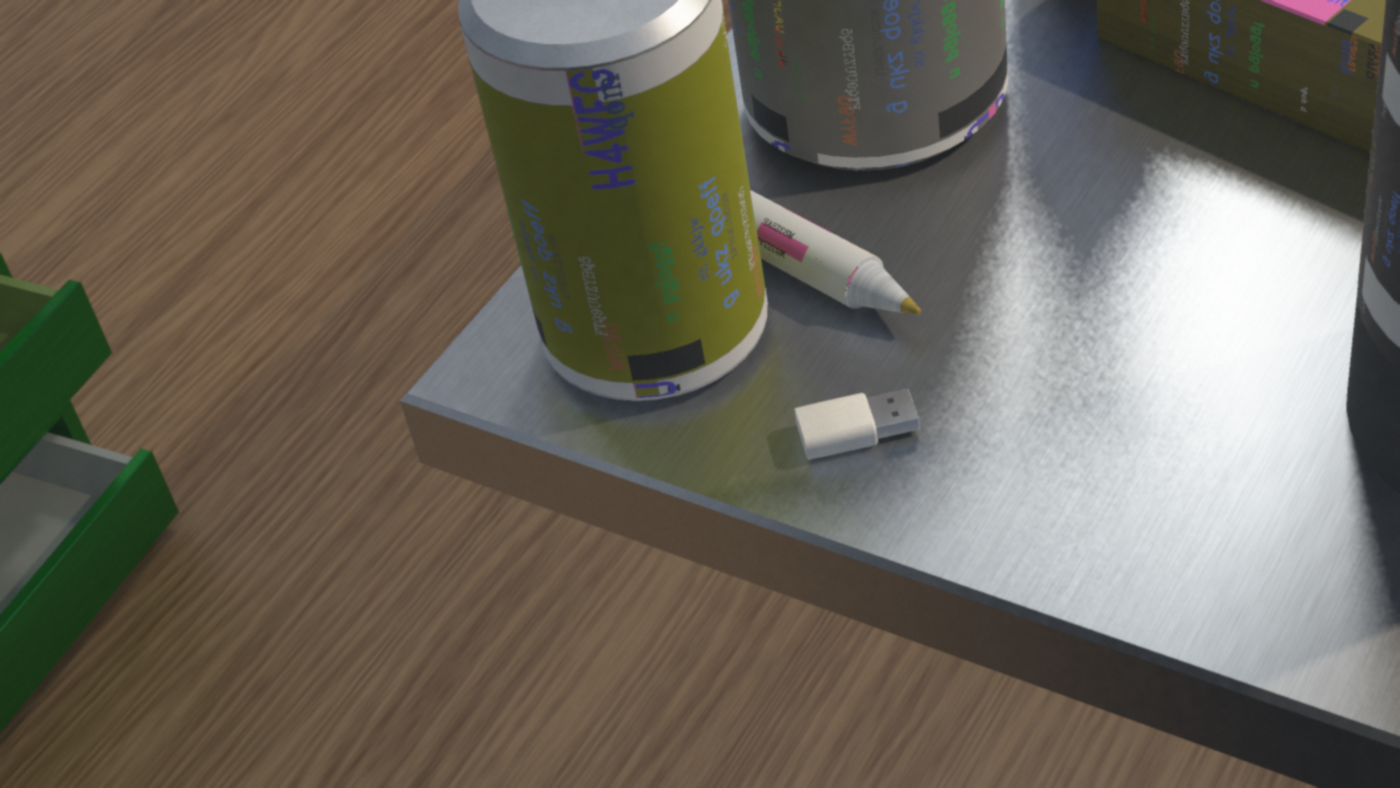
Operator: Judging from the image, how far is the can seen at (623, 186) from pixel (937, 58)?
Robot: 5.2 inches
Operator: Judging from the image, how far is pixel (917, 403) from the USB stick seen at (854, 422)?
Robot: 0.9 inches
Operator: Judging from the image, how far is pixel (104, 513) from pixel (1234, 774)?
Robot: 35.1 inches
